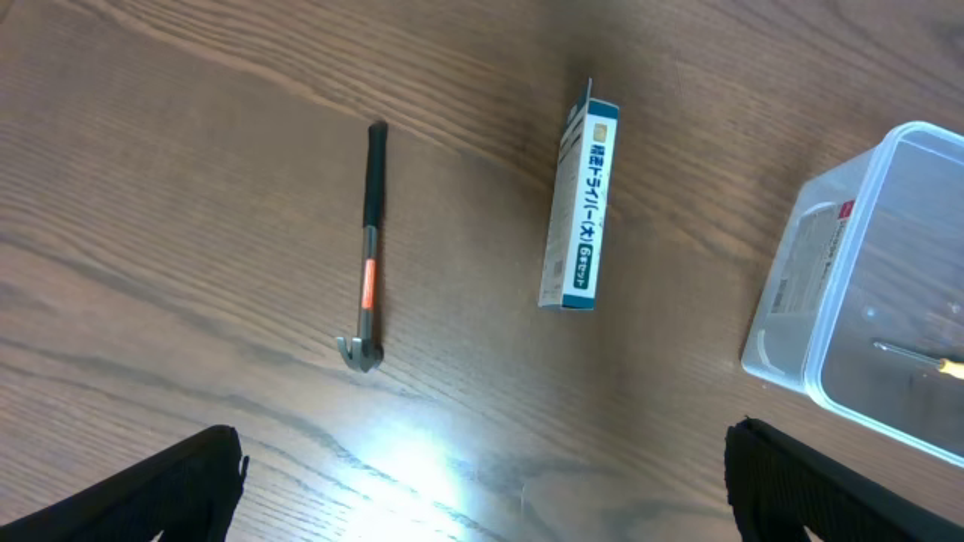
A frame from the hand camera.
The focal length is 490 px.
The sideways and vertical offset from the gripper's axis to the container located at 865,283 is 302 millimeters to the right and 106 millimeters down.
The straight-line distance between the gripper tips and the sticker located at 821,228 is 342 millimeters.
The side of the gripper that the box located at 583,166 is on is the right.
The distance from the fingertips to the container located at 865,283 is 420 millimeters.
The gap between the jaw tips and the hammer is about 239 millimeters.
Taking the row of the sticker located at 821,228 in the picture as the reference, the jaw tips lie below it.
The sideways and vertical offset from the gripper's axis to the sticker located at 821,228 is 233 millimeters to the right and 49 millimeters down.
